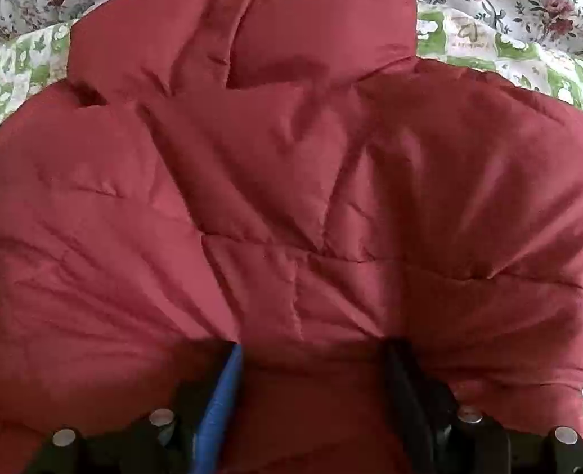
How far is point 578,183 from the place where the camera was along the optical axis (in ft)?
0.270

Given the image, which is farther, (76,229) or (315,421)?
(76,229)

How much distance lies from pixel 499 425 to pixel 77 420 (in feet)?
0.425

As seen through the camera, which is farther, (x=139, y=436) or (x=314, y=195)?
(x=314, y=195)

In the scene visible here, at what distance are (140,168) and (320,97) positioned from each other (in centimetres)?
7.2

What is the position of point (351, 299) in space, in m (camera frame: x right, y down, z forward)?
(0.018, 0.019, 0.102)

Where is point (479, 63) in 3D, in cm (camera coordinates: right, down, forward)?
(13.5, -13.0, 20.3)

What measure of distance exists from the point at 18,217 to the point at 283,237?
112mm

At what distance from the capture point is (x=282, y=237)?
110mm

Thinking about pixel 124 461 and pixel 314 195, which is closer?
pixel 124 461

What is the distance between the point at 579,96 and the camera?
0.600 feet

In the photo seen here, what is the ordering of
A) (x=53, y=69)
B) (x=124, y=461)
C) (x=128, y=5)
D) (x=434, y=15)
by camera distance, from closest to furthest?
(x=124, y=461) → (x=128, y=5) → (x=434, y=15) → (x=53, y=69)

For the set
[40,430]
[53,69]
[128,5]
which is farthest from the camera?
[53,69]

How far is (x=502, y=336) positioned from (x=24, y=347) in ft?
0.554

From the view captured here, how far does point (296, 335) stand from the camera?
0.106 m

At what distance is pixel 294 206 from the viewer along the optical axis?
0.108 meters

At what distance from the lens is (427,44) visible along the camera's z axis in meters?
0.219

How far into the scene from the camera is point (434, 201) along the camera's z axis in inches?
3.82

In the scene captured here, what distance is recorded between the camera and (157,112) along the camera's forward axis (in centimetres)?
13.1

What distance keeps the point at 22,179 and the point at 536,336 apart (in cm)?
20.1

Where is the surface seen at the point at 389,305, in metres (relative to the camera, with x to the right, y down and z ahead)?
(0.030, 0.021, 0.101)

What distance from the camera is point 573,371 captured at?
0.232 ft

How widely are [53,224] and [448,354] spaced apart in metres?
0.148
